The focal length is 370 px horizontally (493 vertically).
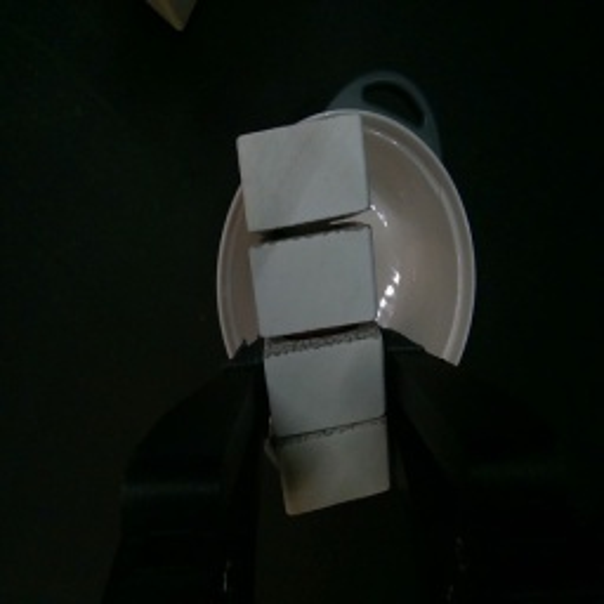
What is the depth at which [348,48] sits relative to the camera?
0.678 feet

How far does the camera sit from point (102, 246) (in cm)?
21.4

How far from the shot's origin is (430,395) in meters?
0.092

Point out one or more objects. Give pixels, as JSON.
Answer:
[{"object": "white pot", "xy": [423, 248]}, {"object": "sushi roll", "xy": [314, 296]}]

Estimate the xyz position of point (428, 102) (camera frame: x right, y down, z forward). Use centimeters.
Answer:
(7.0, -8.4, 20.8)

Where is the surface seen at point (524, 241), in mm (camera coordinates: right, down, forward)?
(129, -25, 214)

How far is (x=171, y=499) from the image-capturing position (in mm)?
71

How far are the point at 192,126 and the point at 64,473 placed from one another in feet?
0.572

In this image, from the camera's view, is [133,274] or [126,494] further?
[133,274]

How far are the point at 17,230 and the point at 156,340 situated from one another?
94 millimetres

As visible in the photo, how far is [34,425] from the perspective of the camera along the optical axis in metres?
0.222

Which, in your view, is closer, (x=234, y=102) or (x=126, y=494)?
(x=126, y=494)

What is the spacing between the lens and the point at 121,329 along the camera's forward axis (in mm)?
217

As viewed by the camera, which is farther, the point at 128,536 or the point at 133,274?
the point at 133,274

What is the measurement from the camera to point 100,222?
213mm

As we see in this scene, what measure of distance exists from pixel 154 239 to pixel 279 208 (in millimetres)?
138

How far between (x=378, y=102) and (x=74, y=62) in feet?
0.567

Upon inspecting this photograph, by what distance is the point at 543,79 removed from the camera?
0.208 metres
